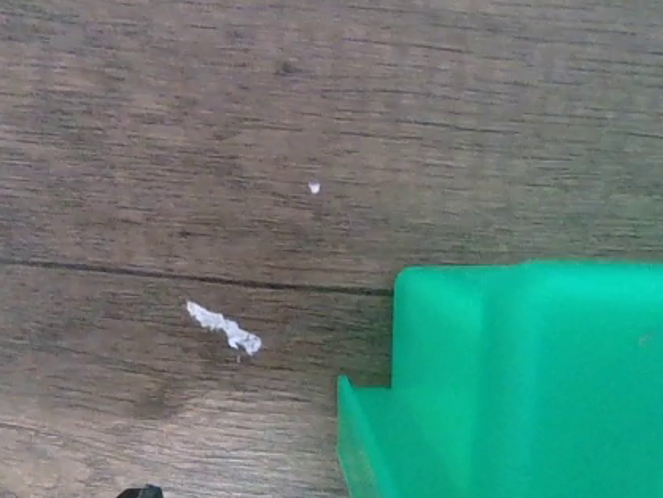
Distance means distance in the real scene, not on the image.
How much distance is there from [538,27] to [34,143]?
87 millimetres

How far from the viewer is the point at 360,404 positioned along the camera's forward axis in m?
0.10

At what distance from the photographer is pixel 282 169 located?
0.11m

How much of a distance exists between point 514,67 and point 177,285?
6.9 centimetres

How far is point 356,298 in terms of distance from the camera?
4.37 inches

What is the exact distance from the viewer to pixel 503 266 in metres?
0.11

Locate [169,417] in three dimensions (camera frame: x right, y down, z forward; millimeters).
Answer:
(-29, 30, 109)

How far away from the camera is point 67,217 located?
105 millimetres

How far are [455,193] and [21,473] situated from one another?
0.305ft

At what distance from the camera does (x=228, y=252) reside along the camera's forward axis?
0.354 ft

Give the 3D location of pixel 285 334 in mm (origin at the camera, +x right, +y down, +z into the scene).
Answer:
(-8, 15, 110)

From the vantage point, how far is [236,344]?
11.0 centimetres

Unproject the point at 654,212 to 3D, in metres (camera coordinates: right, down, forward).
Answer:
(0.058, -0.006, 0.115)

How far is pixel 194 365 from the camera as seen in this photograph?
109 mm

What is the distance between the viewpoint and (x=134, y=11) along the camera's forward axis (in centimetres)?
10.3

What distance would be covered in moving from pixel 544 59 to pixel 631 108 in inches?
0.71

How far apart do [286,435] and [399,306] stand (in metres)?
0.03

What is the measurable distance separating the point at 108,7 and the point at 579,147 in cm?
8.3
